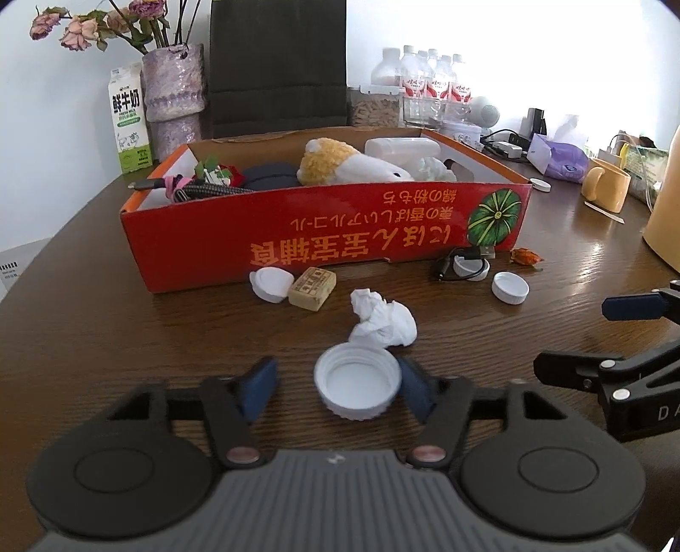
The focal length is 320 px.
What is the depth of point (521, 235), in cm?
30.8
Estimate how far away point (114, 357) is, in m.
0.172
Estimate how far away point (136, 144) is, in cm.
51.4
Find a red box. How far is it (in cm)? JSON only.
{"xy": [323, 242], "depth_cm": 22.5}
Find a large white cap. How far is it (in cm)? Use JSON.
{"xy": [358, 385], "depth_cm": 14.7}
